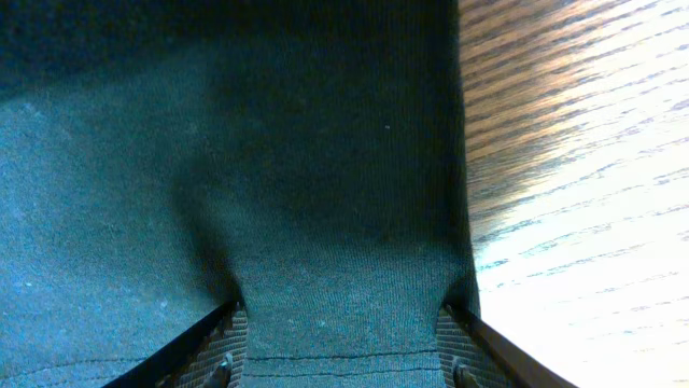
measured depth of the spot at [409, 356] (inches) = 4
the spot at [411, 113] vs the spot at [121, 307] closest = spot at [411, 113]
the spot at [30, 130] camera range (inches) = 3
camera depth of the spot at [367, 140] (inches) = 3
